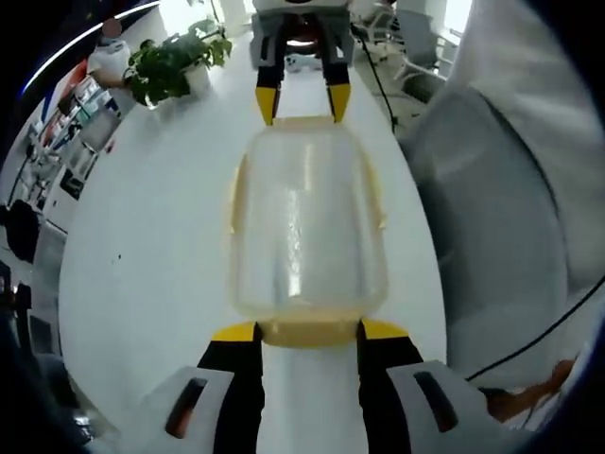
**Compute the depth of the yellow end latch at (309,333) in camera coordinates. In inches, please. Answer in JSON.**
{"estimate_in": 4.2}

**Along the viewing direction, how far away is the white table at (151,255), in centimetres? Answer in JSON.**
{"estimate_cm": 27.7}

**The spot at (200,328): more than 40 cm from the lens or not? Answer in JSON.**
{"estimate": false}

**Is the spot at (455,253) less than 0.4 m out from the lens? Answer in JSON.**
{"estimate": true}

